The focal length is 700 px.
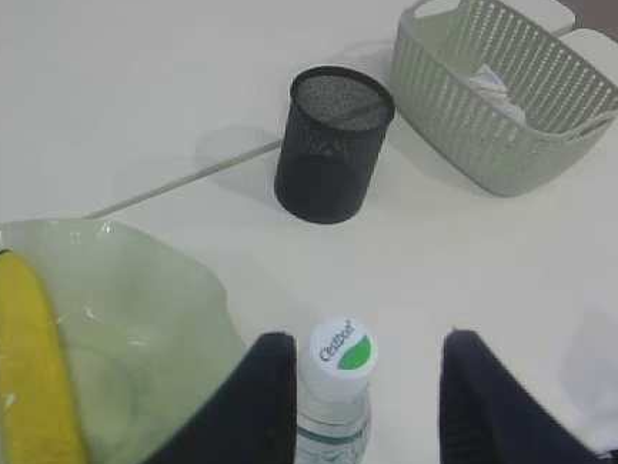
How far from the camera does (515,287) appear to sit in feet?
1.909

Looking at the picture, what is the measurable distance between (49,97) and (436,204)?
35.6cm

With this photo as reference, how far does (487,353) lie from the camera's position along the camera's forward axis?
4.13 inches

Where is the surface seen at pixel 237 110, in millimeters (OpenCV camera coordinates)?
(-68, -116, 669)

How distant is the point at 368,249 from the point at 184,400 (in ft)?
0.667

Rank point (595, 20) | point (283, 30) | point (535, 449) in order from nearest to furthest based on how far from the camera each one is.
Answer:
1. point (535, 449)
2. point (283, 30)
3. point (595, 20)

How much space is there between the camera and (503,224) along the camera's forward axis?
63.2 centimetres

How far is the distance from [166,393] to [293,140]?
0.209 m

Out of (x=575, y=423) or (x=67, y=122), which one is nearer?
(x=575, y=423)

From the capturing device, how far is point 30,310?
42.8 cm

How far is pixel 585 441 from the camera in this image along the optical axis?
0.497 m

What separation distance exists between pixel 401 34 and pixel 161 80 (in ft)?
0.766

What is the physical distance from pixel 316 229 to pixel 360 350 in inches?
11.56

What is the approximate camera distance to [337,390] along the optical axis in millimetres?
293

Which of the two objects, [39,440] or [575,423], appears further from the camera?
[575,423]

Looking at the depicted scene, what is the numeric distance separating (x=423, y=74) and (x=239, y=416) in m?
0.595

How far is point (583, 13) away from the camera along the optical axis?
2.056 metres

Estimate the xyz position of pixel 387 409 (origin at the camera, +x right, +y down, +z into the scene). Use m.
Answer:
(0.054, 0.121, 0.485)

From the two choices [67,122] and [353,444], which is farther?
[67,122]

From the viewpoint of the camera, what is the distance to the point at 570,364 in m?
0.538

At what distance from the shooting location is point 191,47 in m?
0.722

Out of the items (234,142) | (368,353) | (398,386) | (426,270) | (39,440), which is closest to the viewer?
(368,353)

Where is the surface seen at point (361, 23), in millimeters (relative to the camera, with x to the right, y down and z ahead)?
(62, -246, 816)
